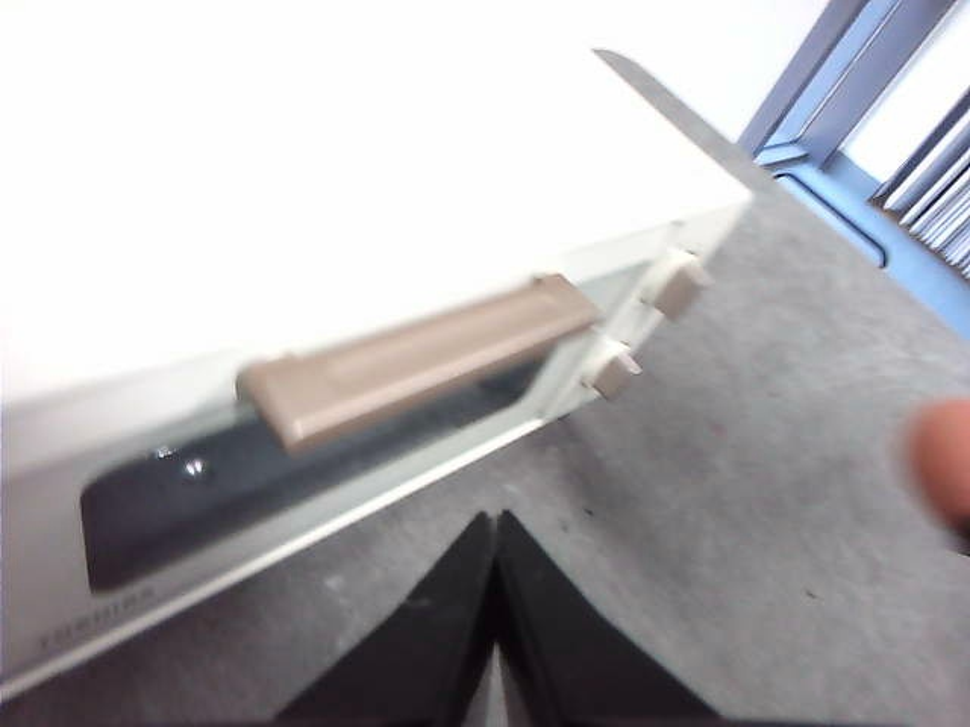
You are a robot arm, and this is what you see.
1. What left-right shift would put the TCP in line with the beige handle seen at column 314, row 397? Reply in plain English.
Should be 5.2 centimetres left.
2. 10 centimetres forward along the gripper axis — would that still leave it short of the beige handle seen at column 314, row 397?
no
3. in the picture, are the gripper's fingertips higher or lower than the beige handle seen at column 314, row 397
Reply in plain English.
The gripper's fingertips are lower in the picture.
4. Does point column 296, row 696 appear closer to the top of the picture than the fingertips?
No.
